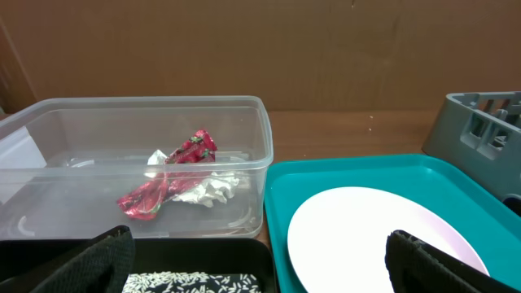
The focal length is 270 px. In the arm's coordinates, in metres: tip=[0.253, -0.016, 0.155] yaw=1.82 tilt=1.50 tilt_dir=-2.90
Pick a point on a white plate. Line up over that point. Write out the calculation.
White plate: pixel (344, 220)
Where the gripper would land: below the picture
Gap right in the picture ≈ 0.104 m
Gap up in the picture ≈ 0.159 m
Picture right, in the arm's axes = (cos(yaw), sin(yaw)) = (cos(1.82), sin(1.82)) = (-0.247, 0.969)
Picture up, in the arm's axes = (-sin(yaw), cos(yaw)) = (-0.969, -0.247)
Move = gap right × picture right + gap up × picture up = 0.104 × (-0.247, 0.969) + 0.159 × (-0.969, -0.247) = (-0.180, 0.062) m
New position = tip + move = (0.253, -0.016) + (-0.180, 0.062) = (0.073, 0.046) m
Distance to move = √((-0.180)² + 0.062²) = 0.190 m
Lined up before moving (within 0.02 m)? 0.190 ≥ 0.02, so no
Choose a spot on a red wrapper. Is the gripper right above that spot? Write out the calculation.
Red wrapper: pixel (140, 203)
Where the gripper would land: below the picture
Gap right in the picture ≈ -0.119 m
Gap up in the picture ≈ 0.139 m
Picture right, in the arm's axes = (cos(yaw), sin(yaw)) = (cos(1.82), sin(1.82)) = (-0.247, 0.969)
Picture up, in the arm's axes = (-sin(yaw), cos(yaw)) = (-0.969, -0.247)
Move = gap right × picture right + gap up × picture up = -0.119 × (-0.247, 0.969) + 0.139 × (-0.969, -0.247) = (-0.105, -0.150) m
New position = tip + move = (0.253, -0.016) + (-0.105, -0.150) = (0.148, -0.166) m
Distance to move = √((-0.105)² + (-0.150)²) = 0.183 m
Lined up (within 0.02 m)? 0.183 ≥ 0.02, so no
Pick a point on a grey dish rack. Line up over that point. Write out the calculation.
Grey dish rack: pixel (475, 137)
Where the gripper would land: below the picture
Gap right in the picture ≈ 0.318 m
Gap up in the picture ≈ 0.275 m
Picture right, in the arm's axes = (cos(yaw), sin(yaw)) = (cos(1.82), sin(1.82)) = (-0.247, 0.969)
Picture up, in the arm's axes = (-sin(yaw), cos(yaw)) = (-0.969, -0.247)
Move = gap right × picture right + gap up × picture up = 0.318 × (-0.247, 0.969) + 0.275 × (-0.969, -0.247) = (-0.345, 0.240) m
New position = tip + move = (0.253, -0.016) + (-0.345, 0.240) = (-0.092, 0.224) m
Distance to move = √((-0.345)² + 0.240²) = 0.420 m
Lined up before moving (within 0.02 m)? 0.420 ≥ 0.02, so no
